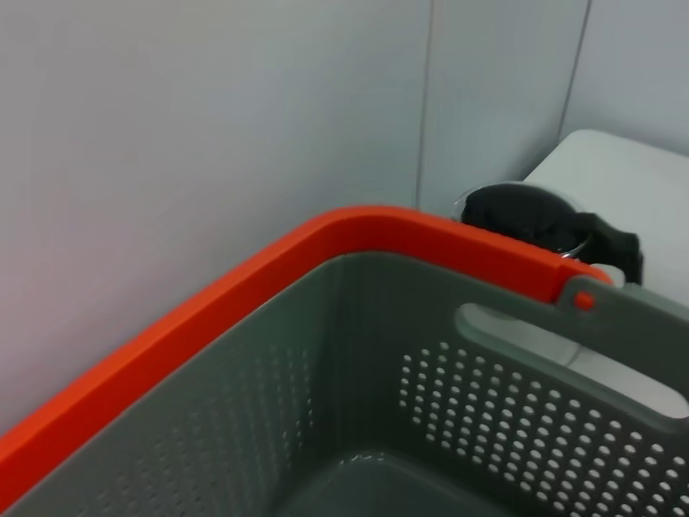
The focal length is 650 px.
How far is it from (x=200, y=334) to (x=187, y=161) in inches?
2.97

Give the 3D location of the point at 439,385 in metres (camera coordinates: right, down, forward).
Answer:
(0.058, 0.069, 0.372)

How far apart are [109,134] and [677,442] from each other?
0.28 meters

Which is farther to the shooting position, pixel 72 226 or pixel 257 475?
pixel 257 475

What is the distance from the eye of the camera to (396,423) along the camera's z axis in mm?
408

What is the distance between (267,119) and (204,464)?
0.17 m

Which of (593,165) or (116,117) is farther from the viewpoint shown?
(593,165)

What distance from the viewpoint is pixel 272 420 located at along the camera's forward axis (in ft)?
1.16

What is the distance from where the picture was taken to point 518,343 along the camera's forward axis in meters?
0.36

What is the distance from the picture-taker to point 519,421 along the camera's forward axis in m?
0.36

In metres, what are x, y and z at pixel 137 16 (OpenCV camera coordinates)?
(-0.072, -0.089, 0.239)

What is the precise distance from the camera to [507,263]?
0.31m

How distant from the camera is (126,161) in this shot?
260 mm

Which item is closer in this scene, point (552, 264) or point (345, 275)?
point (552, 264)

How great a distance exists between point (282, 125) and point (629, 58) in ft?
1.76

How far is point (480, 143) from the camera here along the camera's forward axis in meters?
0.57

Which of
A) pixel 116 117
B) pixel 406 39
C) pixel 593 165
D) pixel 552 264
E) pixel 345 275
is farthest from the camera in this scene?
pixel 593 165

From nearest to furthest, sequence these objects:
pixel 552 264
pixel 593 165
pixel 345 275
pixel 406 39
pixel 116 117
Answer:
pixel 116 117
pixel 552 264
pixel 345 275
pixel 406 39
pixel 593 165

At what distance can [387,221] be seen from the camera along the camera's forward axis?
323 millimetres

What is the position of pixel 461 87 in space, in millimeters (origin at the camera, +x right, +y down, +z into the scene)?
(92, -129, 487)

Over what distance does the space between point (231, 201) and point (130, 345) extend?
92mm

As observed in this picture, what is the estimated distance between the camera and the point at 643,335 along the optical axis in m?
0.28

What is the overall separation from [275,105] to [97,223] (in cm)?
10.6
